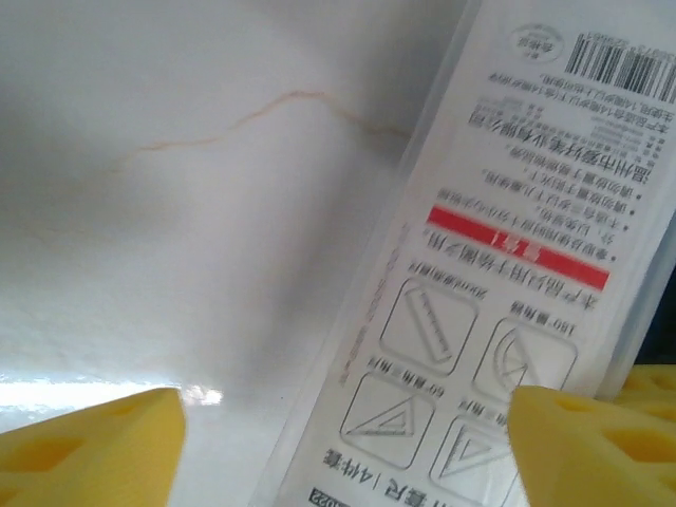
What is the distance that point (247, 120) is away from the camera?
0.421ft

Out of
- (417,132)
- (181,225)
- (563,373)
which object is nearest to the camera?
(563,373)

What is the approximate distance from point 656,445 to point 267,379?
0.433ft

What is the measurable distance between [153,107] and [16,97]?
30 millimetres

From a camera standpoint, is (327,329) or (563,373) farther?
(327,329)

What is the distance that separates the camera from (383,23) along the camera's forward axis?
0.481 feet

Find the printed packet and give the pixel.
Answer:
[496,264]

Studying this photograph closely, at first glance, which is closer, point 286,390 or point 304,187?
point 304,187

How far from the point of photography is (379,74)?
0.154 m

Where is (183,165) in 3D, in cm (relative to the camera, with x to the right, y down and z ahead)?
(-4.5, -2.6, 12.1)

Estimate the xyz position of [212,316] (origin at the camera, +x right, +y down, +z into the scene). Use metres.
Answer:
(-0.043, 0.022, 0.142)

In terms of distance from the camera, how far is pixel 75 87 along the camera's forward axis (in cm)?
10.0

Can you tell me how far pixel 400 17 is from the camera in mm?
151

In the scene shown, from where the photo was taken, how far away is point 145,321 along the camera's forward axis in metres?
0.129

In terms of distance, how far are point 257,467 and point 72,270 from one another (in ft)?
0.401

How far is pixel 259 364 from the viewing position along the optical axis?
16.4 centimetres

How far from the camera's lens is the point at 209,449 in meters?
0.164

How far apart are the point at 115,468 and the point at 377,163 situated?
13.5 cm
